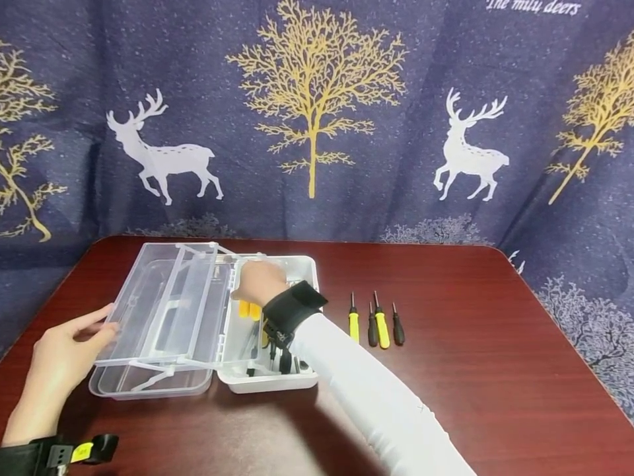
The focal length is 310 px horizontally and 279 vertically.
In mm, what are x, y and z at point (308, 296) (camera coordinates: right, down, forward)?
(-11, 86, 410)

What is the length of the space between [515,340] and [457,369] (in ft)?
0.503

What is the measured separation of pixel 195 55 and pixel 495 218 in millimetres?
730

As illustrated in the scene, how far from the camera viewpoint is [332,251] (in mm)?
762

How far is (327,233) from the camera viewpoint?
30.34 inches

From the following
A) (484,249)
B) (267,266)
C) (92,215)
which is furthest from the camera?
(484,249)

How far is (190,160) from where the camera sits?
2.037ft

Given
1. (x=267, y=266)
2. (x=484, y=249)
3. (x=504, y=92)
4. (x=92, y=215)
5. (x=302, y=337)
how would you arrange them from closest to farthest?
(x=302, y=337) → (x=267, y=266) → (x=504, y=92) → (x=92, y=215) → (x=484, y=249)

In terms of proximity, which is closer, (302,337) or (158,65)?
(302,337)

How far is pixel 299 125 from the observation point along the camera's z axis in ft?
1.910

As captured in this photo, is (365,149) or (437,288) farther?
(437,288)

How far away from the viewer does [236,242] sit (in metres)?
0.749

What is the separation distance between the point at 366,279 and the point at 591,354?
1.479ft

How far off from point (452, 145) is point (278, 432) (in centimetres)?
64.6

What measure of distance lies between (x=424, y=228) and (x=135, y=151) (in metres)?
0.646

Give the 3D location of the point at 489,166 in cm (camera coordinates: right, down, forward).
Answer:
(37.6, -17.2, 65.6)

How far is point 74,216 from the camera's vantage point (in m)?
0.594

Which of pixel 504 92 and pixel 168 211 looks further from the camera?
pixel 168 211

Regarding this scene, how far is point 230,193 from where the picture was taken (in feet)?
2.220

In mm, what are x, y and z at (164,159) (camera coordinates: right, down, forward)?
(-285, -164, 597)

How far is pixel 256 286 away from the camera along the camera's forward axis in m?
0.426

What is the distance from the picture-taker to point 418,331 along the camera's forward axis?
585mm

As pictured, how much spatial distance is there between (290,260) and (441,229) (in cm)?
40.6
